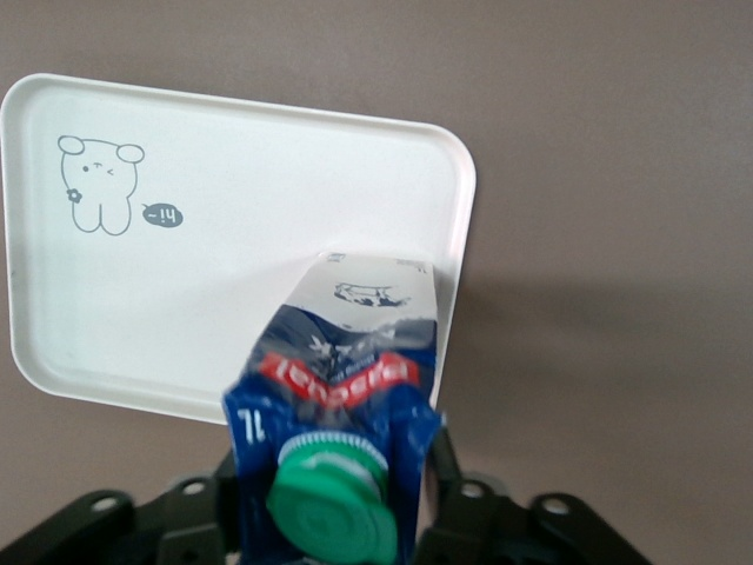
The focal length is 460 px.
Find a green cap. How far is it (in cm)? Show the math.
Location: (325, 505)
Opposite edges: (268, 497), (382, 497)
Size in the image = 382 - 268 = 114 px
Actual size ≈ 2.7 cm
Distance = focal length × actual size / size in the image = 460 × 2.7 / 114 = 10.9 cm
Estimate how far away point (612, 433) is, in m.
0.32
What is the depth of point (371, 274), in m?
0.24
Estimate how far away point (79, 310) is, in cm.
33.0
